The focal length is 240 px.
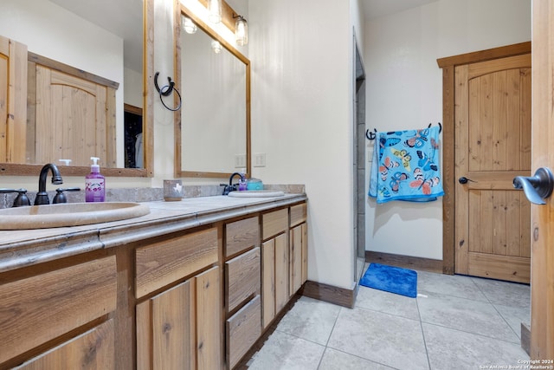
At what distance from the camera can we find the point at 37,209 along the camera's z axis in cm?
76

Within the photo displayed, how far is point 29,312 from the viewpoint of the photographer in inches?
18.2

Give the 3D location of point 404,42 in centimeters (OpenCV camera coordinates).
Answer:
(136, -152, 254)

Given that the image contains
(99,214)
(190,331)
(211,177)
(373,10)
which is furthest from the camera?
(373,10)

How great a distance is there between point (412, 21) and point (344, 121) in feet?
5.68

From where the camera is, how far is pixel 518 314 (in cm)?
165

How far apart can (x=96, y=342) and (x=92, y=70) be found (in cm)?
110

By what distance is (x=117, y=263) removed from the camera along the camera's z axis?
621 mm

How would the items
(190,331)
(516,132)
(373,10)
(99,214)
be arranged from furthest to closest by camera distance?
(373,10), (516,132), (190,331), (99,214)

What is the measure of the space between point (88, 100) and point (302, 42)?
1.54 metres

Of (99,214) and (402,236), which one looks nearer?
(99,214)

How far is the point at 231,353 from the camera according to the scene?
39.9 inches

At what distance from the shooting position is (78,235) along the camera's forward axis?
0.52 meters

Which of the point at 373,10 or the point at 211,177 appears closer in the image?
the point at 211,177

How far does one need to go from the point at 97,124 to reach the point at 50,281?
847mm

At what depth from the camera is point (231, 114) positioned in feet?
6.34

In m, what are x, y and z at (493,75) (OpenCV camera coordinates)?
(2.04, -1.03, 2.24)

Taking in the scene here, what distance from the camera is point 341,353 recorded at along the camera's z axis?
1307mm

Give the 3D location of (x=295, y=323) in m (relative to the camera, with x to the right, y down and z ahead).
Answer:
(0.12, 0.92, 1.58)

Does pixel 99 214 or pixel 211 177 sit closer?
pixel 99 214

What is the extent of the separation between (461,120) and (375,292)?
6.07ft

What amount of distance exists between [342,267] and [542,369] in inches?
54.4

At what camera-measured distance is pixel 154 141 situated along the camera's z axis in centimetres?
133
